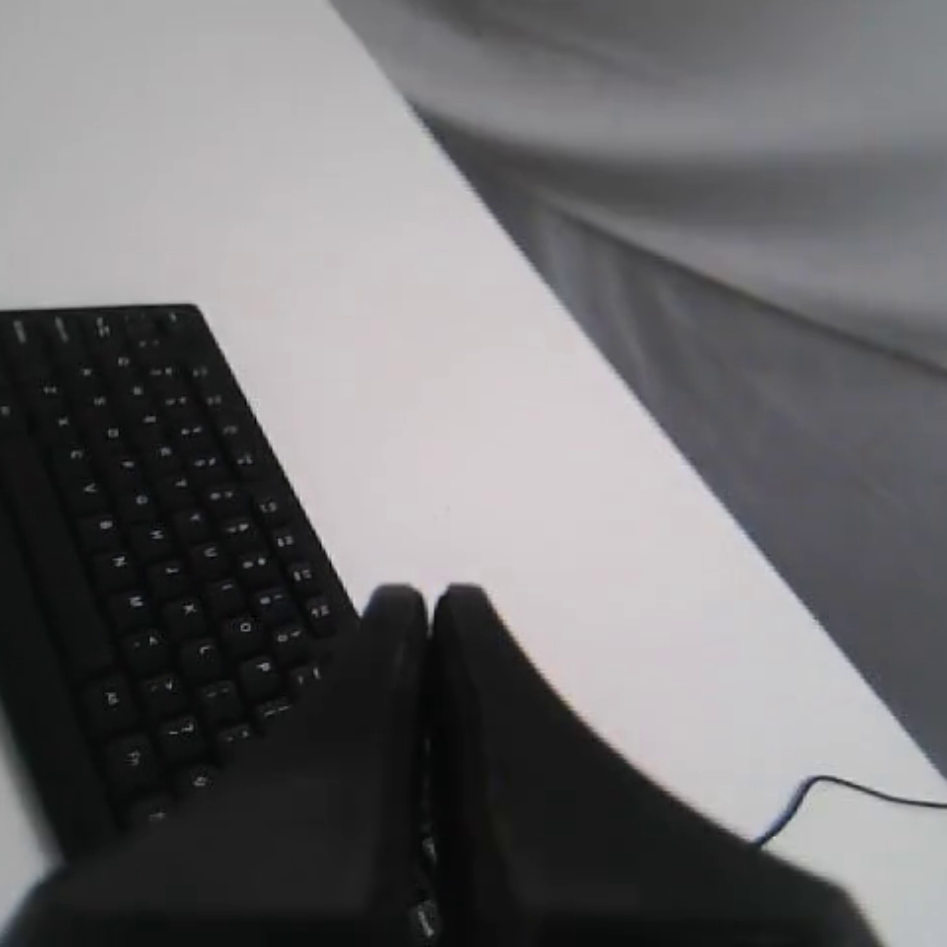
Query: How far ahead of your fingertips is the keyboard at <123, 513>, counting only the way the gripper faces? Round it.
Result: 28 centimeters
Query: How far to the left or right of where the gripper is pointing is the keyboard at <123, 513>? Round it.
Result: 12 centimeters to the left
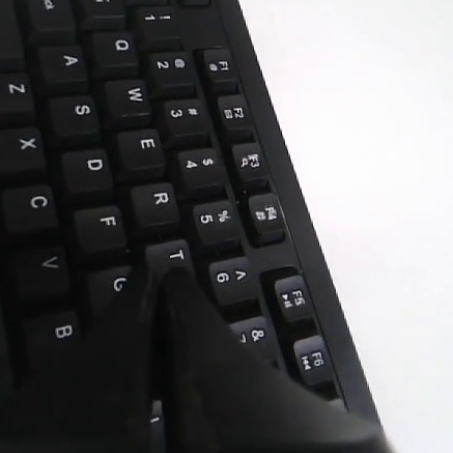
Query: How far ahead of your fingertips is the keyboard at <30, 147>, counting only the way the gripper faces? Round it.
Result: 5 centimeters
Query: How far to the left or right of where the gripper is pointing is the keyboard at <30, 147>? Round it.
Result: 4 centimeters to the left
